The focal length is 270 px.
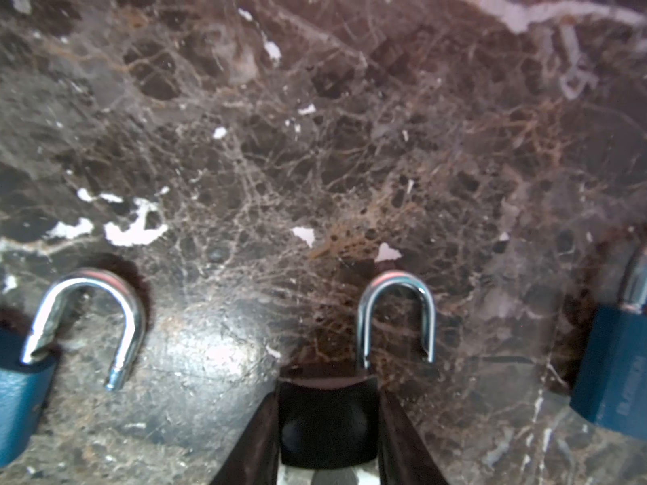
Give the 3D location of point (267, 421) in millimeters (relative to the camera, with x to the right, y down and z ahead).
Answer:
(-15, 46, 73)

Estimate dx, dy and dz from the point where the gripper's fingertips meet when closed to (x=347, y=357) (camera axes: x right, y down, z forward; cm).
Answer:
(0.9, -1.6, 0.1)

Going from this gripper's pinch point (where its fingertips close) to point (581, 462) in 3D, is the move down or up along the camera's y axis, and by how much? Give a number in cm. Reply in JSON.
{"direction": "down", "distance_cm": 2.1}

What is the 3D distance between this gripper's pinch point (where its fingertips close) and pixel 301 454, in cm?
1.8

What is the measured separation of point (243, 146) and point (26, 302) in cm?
9.2

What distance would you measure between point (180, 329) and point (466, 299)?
0.099 metres

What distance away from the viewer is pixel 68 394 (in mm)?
97

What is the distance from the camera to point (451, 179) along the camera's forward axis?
8.8cm

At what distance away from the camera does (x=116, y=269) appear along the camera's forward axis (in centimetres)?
9.3

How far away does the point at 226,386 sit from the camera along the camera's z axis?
9.6 cm

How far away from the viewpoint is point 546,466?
95 mm

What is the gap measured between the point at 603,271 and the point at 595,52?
64 mm

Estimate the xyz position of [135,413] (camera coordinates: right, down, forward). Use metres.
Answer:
(-0.068, 0.058, 0.097)

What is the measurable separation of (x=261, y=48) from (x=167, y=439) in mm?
130

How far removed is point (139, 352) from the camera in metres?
0.095

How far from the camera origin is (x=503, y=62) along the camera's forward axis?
8.5 centimetres

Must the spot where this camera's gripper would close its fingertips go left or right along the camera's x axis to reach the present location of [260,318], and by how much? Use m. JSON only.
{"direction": "left", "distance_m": 0.021}

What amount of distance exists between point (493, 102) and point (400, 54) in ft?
0.107

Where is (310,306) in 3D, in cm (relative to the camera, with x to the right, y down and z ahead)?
(-0.4, 2.1, 9.3)

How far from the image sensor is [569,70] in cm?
8.5

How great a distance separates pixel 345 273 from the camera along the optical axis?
91 millimetres

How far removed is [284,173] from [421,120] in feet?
0.152
